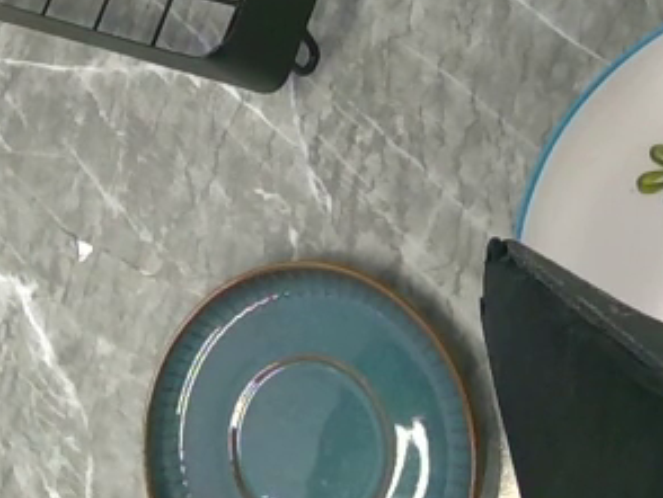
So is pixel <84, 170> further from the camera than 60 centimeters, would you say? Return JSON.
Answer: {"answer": false}
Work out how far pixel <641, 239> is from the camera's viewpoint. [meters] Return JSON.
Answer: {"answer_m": 0.306}
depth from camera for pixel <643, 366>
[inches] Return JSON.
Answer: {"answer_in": 3.7}
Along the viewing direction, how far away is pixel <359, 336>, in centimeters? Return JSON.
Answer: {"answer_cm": 34.7}
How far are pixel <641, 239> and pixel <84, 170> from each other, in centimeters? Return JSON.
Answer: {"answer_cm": 25.4}
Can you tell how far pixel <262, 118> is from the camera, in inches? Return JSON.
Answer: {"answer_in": 15.1}
